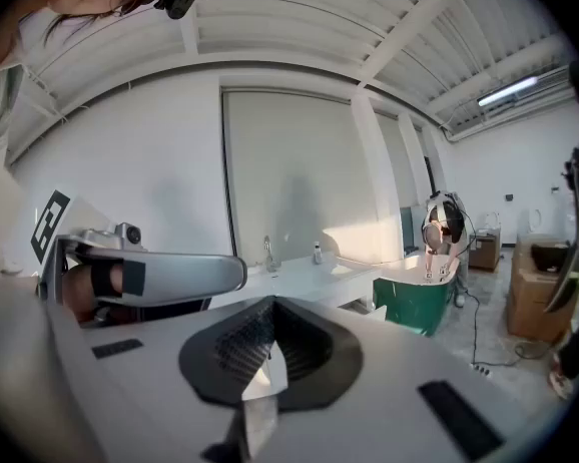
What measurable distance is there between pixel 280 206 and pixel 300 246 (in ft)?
1.164

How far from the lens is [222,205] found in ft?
3.041

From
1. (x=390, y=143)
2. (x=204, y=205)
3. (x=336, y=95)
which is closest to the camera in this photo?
(x=204, y=205)

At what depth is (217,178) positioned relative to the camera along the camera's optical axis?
91.0cm

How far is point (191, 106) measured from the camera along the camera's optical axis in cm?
81.9

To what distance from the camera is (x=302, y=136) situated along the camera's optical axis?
1.249 m

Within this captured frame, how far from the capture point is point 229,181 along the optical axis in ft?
3.512

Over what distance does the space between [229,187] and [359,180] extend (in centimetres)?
123.9

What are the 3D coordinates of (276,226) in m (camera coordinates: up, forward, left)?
(0.035, 1.180, 0.099)

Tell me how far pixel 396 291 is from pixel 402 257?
0.798 meters

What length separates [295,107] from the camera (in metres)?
1.231

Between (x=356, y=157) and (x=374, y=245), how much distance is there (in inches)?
36.92

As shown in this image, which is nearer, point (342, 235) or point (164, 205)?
point (164, 205)

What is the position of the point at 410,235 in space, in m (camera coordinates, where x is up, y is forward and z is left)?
(-0.063, 1.796, -1.673)

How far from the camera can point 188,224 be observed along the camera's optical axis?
0.862 metres

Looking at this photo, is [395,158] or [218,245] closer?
[218,245]

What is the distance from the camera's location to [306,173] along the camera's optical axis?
1.258 m

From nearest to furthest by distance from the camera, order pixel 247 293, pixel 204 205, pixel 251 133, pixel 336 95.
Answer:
pixel 247 293 < pixel 204 205 < pixel 251 133 < pixel 336 95

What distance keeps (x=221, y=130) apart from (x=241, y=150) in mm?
240

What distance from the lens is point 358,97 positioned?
1307 millimetres

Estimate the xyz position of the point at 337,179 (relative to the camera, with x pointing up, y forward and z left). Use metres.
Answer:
(0.484, 1.351, -0.452)

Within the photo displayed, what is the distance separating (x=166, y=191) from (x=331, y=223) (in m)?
1.306
